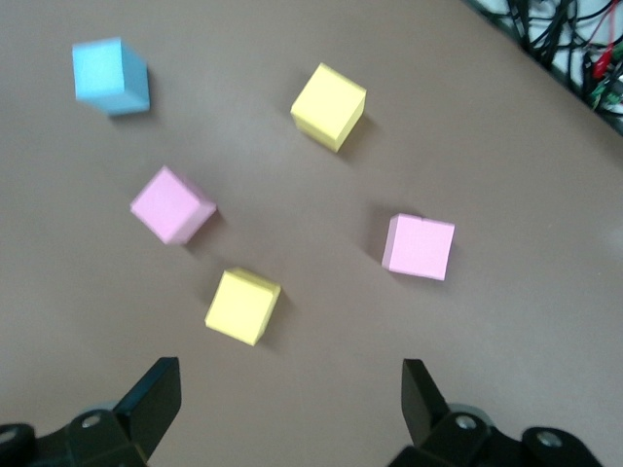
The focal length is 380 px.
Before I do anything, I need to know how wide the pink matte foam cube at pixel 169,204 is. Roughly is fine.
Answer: ~8 centimetres
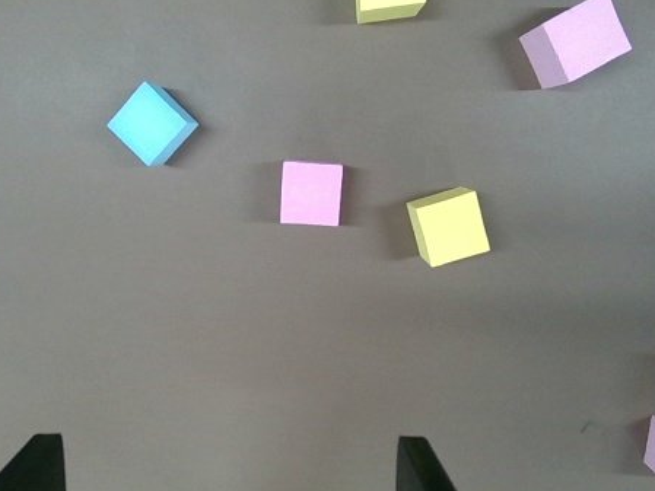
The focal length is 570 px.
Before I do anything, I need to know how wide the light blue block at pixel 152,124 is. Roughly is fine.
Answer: ~7 centimetres
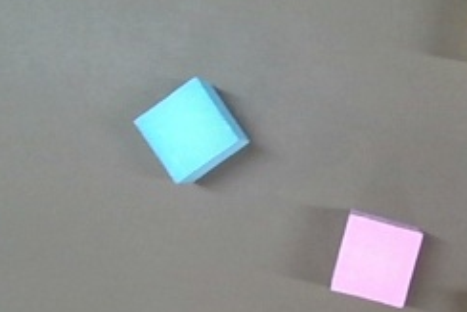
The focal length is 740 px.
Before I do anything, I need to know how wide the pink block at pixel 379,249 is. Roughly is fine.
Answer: ~6 centimetres
